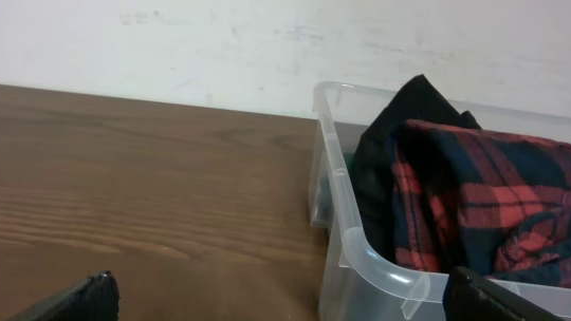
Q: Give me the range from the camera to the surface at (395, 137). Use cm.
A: 28.0 cm
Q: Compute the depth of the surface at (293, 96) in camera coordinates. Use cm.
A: 60.5 cm
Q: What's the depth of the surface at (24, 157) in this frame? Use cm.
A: 40.0 cm
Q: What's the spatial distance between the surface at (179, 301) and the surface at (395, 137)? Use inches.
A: 8.7 in
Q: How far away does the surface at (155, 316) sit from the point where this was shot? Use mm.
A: 259 mm
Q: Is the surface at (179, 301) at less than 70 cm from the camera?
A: yes
